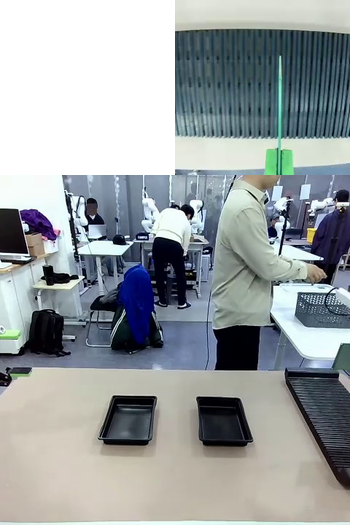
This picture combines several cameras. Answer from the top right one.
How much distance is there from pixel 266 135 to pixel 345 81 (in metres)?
0.160

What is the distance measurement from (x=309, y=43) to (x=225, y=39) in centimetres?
12.7

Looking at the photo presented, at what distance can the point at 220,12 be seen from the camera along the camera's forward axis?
0.339m

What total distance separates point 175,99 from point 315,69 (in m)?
0.232

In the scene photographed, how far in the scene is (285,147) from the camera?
0.395 meters

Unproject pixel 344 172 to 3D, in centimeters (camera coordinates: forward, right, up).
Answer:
(146.1, 59.2, -61.4)

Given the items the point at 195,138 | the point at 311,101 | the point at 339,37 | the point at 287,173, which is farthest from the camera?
the point at 195,138

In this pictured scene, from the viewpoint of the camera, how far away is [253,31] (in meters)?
0.325

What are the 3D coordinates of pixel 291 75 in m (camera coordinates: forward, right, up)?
(0.342, 0.044, 0.020)

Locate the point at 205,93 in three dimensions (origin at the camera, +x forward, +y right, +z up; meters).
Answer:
(0.351, -0.093, -0.008)

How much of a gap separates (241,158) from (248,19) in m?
0.251

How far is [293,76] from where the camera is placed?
342mm

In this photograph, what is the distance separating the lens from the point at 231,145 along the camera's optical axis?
398mm

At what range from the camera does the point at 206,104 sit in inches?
13.98

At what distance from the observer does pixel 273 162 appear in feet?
0.429

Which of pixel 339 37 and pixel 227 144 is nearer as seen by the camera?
pixel 339 37

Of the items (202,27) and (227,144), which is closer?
(202,27)

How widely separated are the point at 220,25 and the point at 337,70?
20.0 centimetres

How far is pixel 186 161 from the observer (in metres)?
0.407

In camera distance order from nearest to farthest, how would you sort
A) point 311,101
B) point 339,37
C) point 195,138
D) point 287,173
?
point 287,173 → point 339,37 → point 311,101 → point 195,138

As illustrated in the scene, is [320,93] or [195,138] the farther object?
[195,138]

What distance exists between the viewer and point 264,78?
34.4 cm

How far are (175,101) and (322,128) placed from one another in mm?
253
